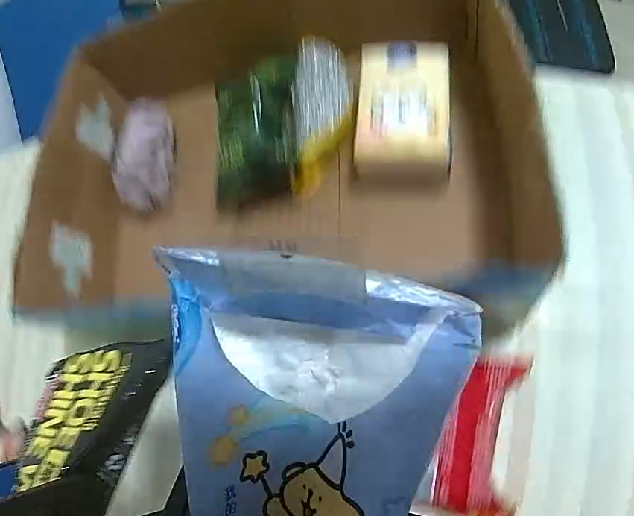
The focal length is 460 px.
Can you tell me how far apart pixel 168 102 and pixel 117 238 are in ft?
0.463

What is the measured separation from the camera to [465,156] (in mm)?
318

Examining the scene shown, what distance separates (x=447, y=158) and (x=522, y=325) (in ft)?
0.381

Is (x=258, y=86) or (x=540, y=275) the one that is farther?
(x=258, y=86)

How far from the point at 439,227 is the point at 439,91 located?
0.092 meters

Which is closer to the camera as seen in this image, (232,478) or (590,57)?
(232,478)

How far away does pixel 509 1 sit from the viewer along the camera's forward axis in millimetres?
1063

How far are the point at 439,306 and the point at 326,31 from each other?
0.334m

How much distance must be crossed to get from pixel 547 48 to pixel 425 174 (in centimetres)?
104.9

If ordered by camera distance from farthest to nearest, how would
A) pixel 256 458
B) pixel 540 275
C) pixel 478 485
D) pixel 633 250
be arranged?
pixel 633 250, pixel 478 485, pixel 540 275, pixel 256 458

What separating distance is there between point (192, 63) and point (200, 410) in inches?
14.59

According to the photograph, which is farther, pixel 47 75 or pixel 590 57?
pixel 590 57

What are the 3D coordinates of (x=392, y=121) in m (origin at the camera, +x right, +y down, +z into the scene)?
(0.049, -0.089, 0.283)

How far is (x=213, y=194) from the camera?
14.08 inches

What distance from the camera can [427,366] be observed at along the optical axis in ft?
0.247

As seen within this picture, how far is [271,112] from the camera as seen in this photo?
32.2cm

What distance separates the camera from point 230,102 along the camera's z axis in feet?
1.077

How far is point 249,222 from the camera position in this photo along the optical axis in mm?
341

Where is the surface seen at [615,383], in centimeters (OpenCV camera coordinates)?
(19.8, 7.0, 24.7)

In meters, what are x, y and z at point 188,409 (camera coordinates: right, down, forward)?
(-0.023, 0.027, 0.076)

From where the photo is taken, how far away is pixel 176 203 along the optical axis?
36.7 centimetres

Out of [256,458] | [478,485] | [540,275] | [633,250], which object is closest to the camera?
[256,458]

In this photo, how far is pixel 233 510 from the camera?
0.076 metres
